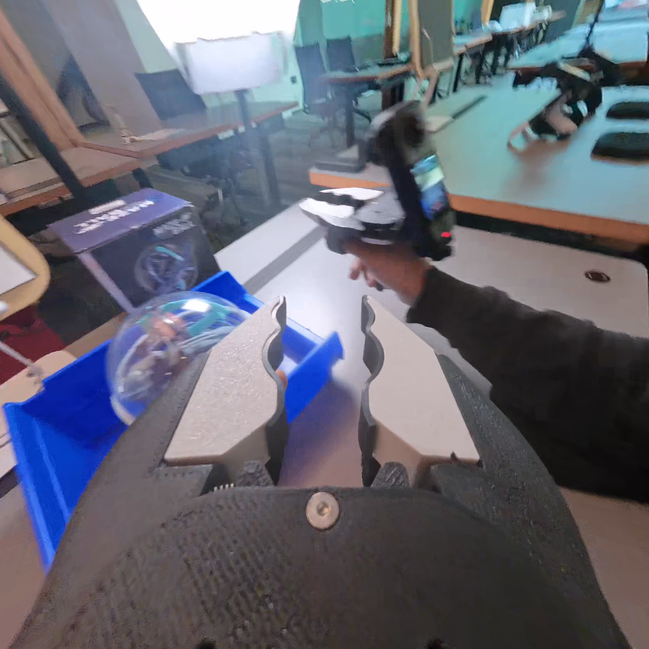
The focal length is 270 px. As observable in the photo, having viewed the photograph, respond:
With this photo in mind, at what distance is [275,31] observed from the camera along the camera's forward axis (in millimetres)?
519

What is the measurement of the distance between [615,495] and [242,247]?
2.320 feet

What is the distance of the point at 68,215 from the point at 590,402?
1796 mm

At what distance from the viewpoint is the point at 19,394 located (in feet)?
1.322

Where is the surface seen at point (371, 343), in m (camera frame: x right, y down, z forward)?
(0.018, 0.007, 0.102)

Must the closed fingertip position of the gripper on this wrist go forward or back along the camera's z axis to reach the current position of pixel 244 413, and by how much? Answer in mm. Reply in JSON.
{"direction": "back", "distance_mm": 80}

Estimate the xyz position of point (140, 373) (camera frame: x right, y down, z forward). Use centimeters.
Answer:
(-17.1, 4.5, 25.2)

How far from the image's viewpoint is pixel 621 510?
251 mm

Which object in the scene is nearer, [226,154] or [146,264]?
[146,264]

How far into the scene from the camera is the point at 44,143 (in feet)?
2.933

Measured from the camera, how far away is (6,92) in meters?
0.799

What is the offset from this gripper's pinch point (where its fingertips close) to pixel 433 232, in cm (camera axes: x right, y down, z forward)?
(9.6, -6.7, 8.8)

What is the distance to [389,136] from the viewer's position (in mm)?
207

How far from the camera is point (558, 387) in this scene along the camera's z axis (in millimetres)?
270

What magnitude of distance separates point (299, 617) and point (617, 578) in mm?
346

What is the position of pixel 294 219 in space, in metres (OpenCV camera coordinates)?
(-0.080, -0.281, 0.728)

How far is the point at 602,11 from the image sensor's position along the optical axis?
4292 millimetres

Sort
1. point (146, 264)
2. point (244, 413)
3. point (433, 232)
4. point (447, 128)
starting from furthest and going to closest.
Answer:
1. point (447, 128)
2. point (146, 264)
3. point (433, 232)
4. point (244, 413)

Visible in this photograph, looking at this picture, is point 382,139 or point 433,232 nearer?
point 382,139

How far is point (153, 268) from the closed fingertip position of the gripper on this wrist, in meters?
0.400

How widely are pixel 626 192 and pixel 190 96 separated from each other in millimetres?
2795

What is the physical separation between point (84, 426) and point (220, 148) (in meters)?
1.847

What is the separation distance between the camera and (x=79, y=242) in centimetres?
37.5

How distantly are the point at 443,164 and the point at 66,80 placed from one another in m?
5.920

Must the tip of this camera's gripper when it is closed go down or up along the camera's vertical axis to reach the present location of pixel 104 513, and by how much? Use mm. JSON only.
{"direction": "down", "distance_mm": 51}

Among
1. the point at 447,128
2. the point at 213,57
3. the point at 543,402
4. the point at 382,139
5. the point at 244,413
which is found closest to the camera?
the point at 244,413
